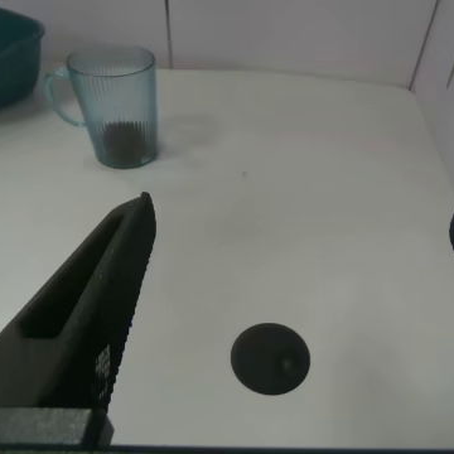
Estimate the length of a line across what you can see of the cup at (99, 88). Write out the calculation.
True size ≈ 12.0 cm
Edge pixels: (98, 48), (103, 163)
Size in pixels = √((103 − 98)² + (163 − 48)²) = 115 px
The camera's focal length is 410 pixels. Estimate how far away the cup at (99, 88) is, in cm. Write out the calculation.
Distance = focal length × true size ÷ size in pixels = 410 × 12.0 ÷ 115 = 42.8 cm
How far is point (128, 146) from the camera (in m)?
0.43
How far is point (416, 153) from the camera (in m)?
0.53
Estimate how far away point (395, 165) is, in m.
0.50
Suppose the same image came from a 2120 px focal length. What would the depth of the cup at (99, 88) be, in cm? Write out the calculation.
Distance = focal length × true size ÷ size in pixels = 2120 × 12.0 ÷ 115 = 221.2 cm
